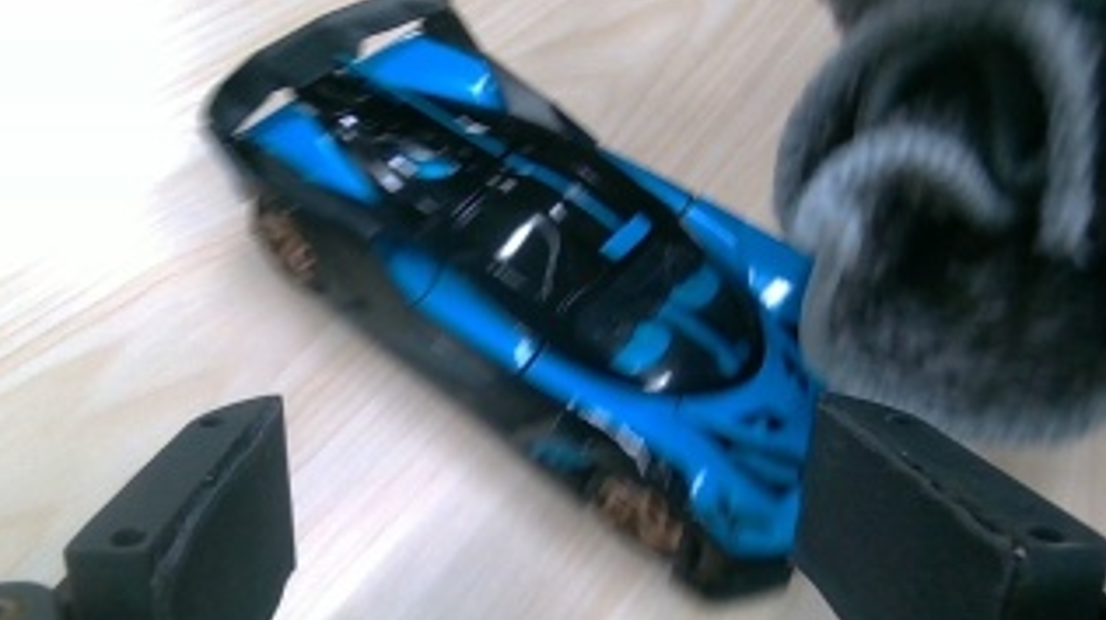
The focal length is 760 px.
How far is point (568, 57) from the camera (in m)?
0.223
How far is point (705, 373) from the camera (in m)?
0.139
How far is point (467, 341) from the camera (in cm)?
14.1
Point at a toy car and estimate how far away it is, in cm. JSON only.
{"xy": [582, 299], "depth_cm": 14.0}
